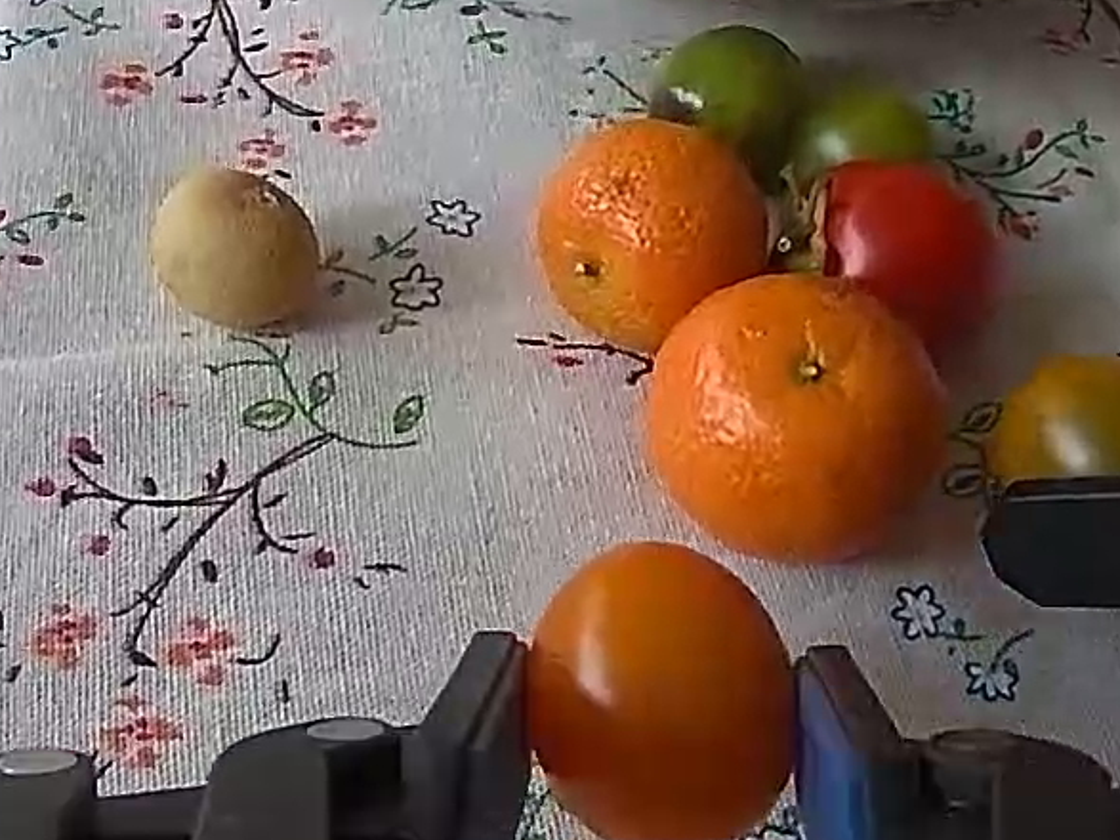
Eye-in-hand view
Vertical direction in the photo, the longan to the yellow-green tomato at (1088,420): down.
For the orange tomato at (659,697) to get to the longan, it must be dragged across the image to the left.
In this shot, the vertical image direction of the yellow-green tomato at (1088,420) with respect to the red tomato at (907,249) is down.
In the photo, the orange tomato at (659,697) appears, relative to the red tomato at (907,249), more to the left.
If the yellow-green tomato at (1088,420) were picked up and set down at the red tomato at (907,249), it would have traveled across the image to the left.
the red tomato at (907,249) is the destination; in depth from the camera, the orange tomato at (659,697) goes farther
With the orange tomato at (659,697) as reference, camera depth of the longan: farther.
